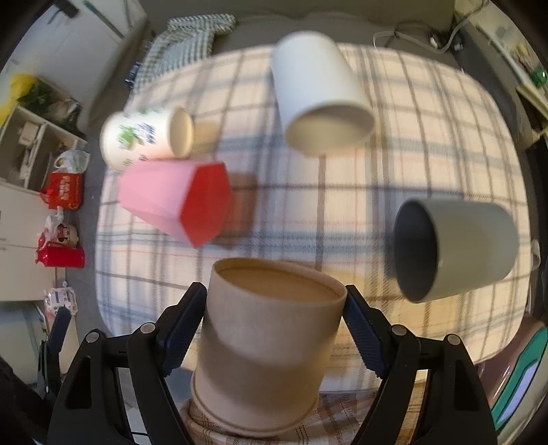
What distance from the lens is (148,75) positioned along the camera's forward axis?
0.444 metres

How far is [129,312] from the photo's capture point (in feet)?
0.623

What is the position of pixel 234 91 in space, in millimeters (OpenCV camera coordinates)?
(-44, -155, 198)

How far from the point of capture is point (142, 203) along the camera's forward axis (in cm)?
13.9

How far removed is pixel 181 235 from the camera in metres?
0.138

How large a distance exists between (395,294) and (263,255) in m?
0.116

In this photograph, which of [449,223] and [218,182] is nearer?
[449,223]

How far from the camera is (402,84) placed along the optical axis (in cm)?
16.5

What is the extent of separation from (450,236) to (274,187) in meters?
0.138

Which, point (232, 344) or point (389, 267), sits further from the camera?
point (389, 267)

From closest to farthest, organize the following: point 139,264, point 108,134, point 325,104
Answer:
point 325,104
point 108,134
point 139,264

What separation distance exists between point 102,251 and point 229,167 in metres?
0.204

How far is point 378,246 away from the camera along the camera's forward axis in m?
0.156

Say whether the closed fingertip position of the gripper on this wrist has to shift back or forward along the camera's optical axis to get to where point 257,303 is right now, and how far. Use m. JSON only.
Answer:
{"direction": "back", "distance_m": 0.053}

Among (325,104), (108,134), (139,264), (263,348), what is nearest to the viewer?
(263,348)

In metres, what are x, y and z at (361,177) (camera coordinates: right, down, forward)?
(0.074, -0.044, 0.164)

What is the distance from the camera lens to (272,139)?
0.182m

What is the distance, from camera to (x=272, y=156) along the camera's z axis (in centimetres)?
18.0

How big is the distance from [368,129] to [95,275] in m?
0.355

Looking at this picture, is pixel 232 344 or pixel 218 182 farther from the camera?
pixel 218 182

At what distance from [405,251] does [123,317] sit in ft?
0.978

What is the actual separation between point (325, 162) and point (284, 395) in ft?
0.557

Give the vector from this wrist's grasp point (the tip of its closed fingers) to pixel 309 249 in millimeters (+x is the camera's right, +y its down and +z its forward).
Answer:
(27, -21, 36)

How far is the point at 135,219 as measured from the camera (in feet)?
0.658

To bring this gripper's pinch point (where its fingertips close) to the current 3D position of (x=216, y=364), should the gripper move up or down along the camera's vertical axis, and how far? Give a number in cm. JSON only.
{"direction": "down", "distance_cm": 2.6}

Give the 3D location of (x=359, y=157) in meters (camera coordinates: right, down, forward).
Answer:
(0.075, -0.063, 0.166)

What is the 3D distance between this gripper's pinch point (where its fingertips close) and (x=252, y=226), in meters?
0.064
